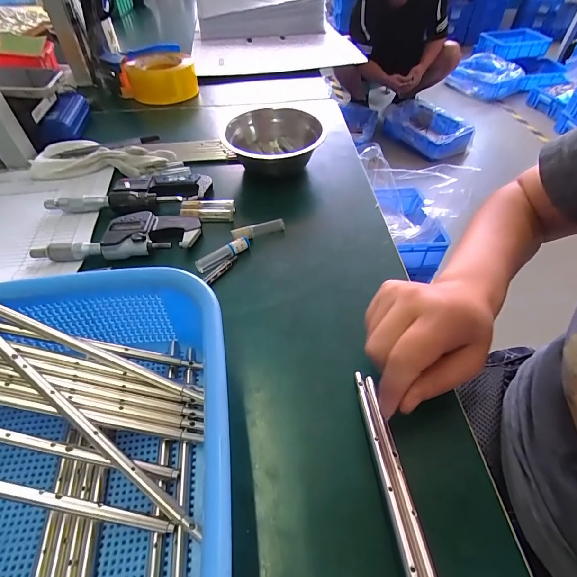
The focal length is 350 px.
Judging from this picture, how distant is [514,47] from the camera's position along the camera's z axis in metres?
1.97

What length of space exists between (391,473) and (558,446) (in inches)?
6.91

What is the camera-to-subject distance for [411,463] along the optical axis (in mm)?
290

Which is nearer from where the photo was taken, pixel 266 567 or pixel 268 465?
pixel 266 567

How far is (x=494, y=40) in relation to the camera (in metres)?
2.03

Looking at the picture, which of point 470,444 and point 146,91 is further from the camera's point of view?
point 146,91

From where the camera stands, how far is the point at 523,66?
74.35 inches

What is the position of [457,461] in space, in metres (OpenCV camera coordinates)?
(0.136, 0.140, 0.282)

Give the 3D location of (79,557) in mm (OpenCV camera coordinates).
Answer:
(-117, 151, 195)

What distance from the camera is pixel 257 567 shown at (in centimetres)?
20.0

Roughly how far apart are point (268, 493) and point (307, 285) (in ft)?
0.61

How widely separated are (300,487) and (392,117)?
6.516 ft

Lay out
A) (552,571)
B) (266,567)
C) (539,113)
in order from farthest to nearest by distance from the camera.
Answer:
(539,113) → (552,571) → (266,567)

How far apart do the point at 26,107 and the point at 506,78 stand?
7.512 feet

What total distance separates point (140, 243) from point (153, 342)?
0.11 meters

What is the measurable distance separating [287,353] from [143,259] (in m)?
0.18

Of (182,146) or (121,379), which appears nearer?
(121,379)

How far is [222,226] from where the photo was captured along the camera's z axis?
0.39 m

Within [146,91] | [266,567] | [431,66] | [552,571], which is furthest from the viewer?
[431,66]

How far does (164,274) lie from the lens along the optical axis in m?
0.24

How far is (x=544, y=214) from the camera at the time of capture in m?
0.33

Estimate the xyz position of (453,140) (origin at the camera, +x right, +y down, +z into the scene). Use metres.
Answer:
(0.760, -0.681, 1.606)

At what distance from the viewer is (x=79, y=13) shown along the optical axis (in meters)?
0.54
